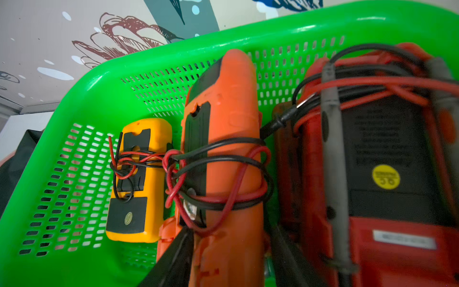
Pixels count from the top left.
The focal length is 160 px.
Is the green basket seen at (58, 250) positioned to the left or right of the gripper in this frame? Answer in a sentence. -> The green basket seen at (58, 250) lies to the gripper's left.
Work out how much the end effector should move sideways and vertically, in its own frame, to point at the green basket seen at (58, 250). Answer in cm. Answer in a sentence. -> To line the gripper up with the green basket seen at (58, 250) in its own frame, it should move 18.0 cm to the left and 8.1 cm down.
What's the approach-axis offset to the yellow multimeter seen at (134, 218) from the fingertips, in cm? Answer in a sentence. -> Looking down the gripper's axis, the fingertips are behind the yellow multimeter seen at (134, 218) by 5.9 cm.
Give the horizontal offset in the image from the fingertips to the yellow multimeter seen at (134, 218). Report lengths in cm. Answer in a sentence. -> For the fingers to line up with the yellow multimeter seen at (134, 218), the hand should shift 10.6 cm to the left.
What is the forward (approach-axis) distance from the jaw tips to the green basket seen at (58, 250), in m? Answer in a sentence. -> For the fingertips to be even with the green basket seen at (58, 250), the arm must advance 0.039 m.
